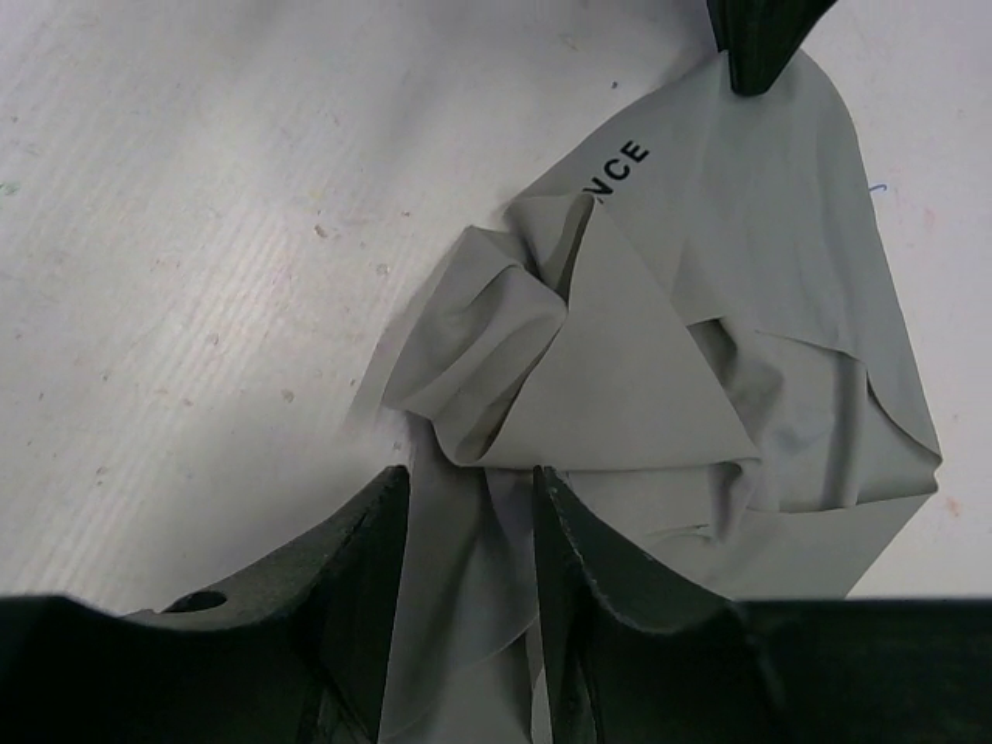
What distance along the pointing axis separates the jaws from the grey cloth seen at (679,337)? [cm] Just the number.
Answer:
4.4
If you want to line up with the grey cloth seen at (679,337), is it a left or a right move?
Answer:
right
